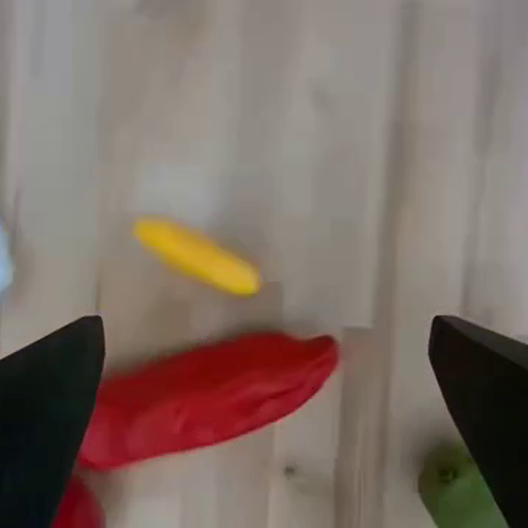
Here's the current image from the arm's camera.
Distance and direction, both horizontal and vertical, from the gripper's aim to the red pepper near (211,393)?
1. left by 1.9 centimetres and down by 6.6 centimetres
2. left by 1.9 centimetres and up by 6.6 centimetres
Answer: 1.
Along the gripper's axis, how far is the red pepper near (211,393) ahead of the jaws?
1. 47.0 centimetres
2. 25.0 centimetres
3. 13.3 centimetres
4. 7.1 centimetres
Answer: 4.
